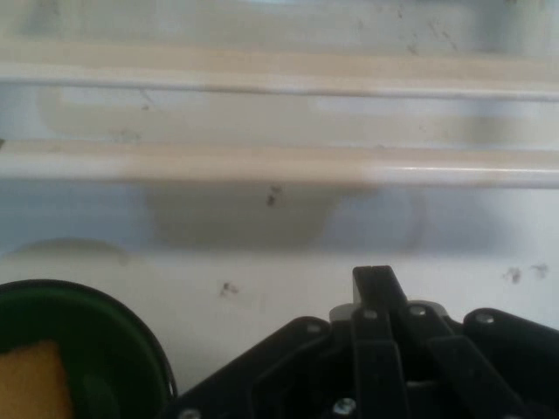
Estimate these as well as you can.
The spot at pixel x=111, y=212 has a depth from the camera of 364 millimetres.
The spot at pixel x=71, y=295 has a depth from the camera of 286 millimetres.
The spot at pixel x=305, y=142 has a depth from the camera of 392 millimetres.
The spot at pixel x=374, y=308 has a depth from the camera of 138 millimetres.
The spot at pixel x=157, y=357 has a depth from the camera of 274 millimetres.
The spot at pixel x=437, y=87 has a depth from the camera of 231 millimetres.
The scene depth at the spot at pixel x=194, y=353 is 339 millimetres.
